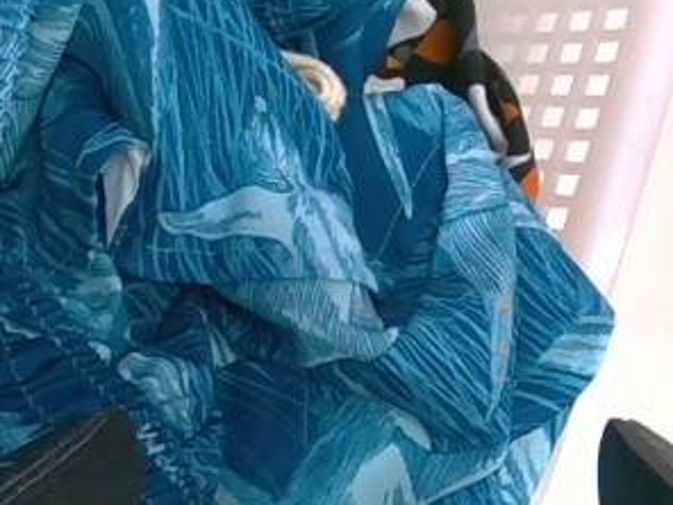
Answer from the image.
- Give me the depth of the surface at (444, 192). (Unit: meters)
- 0.233 m
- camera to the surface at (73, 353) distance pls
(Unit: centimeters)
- 19.0 cm
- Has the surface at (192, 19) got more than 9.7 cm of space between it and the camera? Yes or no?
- yes
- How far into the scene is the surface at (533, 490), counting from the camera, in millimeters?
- 258 mm
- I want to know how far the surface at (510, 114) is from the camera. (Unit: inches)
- 11.8 in
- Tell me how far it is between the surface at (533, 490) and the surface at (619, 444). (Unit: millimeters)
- 133 mm
